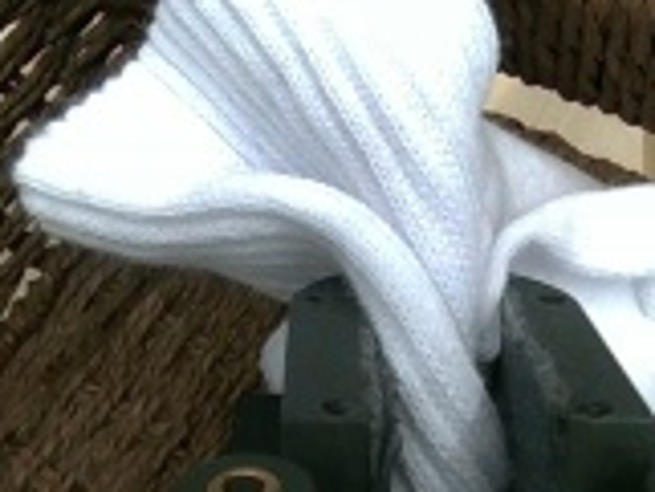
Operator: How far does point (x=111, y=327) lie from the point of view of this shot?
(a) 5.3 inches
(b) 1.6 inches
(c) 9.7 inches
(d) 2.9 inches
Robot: c
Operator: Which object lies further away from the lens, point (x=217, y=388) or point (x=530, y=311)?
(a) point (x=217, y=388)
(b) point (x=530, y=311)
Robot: a
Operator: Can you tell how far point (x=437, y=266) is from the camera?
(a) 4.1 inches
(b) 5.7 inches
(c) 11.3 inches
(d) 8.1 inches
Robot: a
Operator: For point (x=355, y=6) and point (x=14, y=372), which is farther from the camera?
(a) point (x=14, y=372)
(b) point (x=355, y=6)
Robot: a
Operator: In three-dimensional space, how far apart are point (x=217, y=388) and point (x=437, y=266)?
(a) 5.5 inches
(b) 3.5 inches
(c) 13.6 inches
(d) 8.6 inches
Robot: a
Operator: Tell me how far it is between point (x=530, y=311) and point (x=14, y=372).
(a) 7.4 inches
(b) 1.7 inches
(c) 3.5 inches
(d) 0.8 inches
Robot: a
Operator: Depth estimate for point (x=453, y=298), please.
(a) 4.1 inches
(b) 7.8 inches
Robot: a
